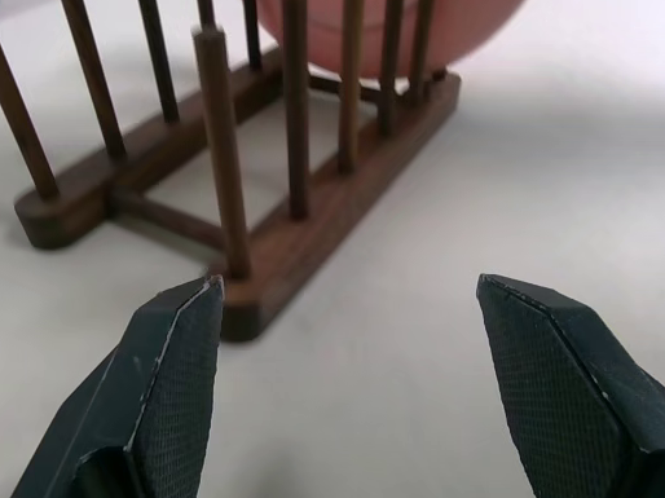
In this image, is point (x=154, y=151) over 10 cm away from the camera?
yes
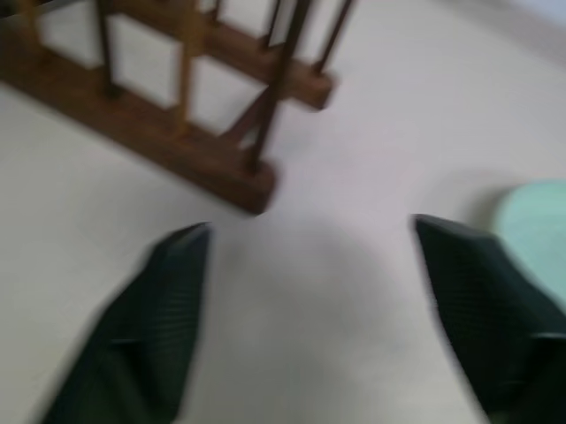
In this image, is point (x=179, y=176) over 30 cm away from the camera?
no
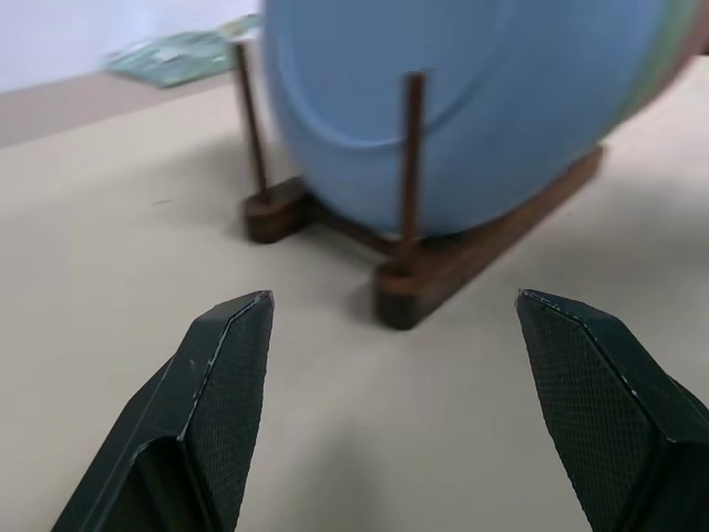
In this image, is point (x=450, y=98) over 9 cm away from the camera?
yes
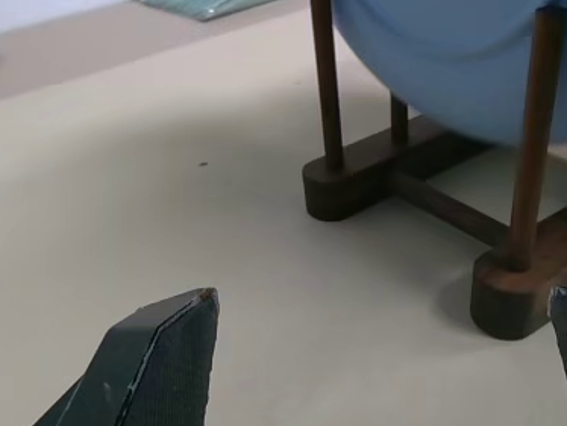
In this image, is point (x=387, y=372) over 40 cm away from the camera?
no
